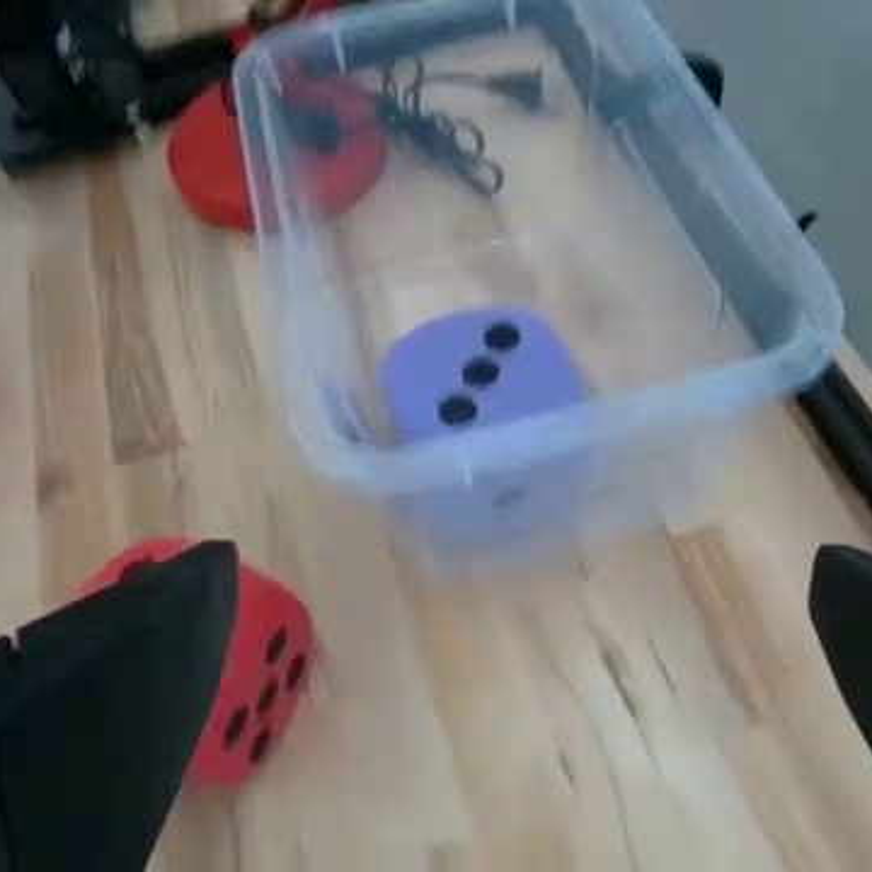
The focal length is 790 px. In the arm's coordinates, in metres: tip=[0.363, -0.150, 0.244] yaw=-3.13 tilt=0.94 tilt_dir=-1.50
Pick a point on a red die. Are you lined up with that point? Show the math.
Red die: pixel (267, 664)
Where the gripper would land, going straight down: (533, 829)
Error right in the picture: about -0.103 m
Error up in the picture: about 0.053 m
Picture right, in the arm's axes = (cos(yaw), sin(yaw)) = (cos(-3.13), sin(-3.13)) = (-1.000, -0.012)
Picture up, in the arm's axes = (-sin(yaw), cos(yaw)) = (0.012, -1.000)
Move = error right * picture right + error up * picture up = -0.103 * (-1.000, -0.012) + 0.053 * (0.012, -1.000) = (0.104, -0.052) m
Target = tip + move = (0.363, -0.150) + (0.104, -0.052) = (0.467, -0.202) m
Distance to move = sqrt(0.104^2 + (-0.052)^2) = 0.116 m
Lined up (within 0.02 m)? 0.116 >= 0.02, so no
